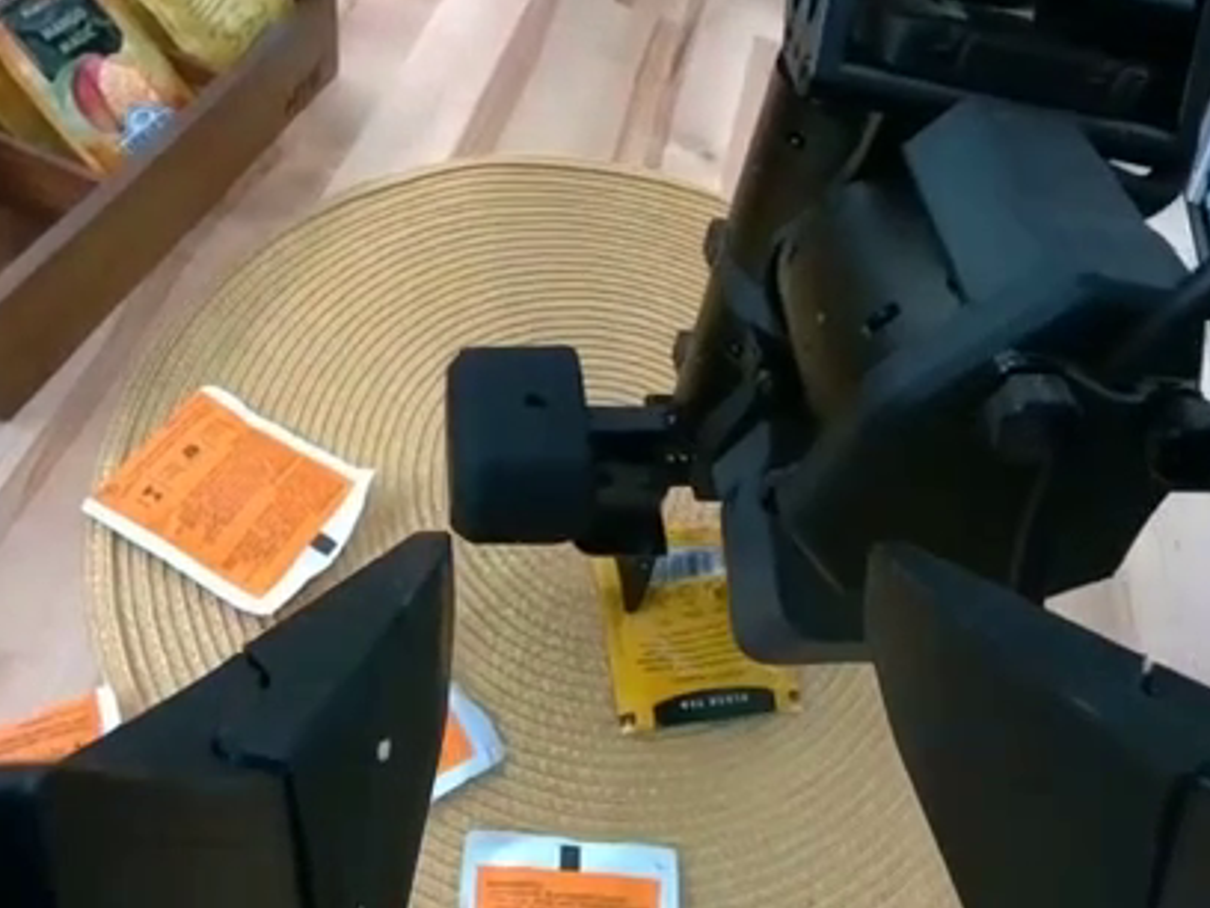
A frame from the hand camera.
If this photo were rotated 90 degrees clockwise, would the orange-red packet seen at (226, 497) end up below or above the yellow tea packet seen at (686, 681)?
above
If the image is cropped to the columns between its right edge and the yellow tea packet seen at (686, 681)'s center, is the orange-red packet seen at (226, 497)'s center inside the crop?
no
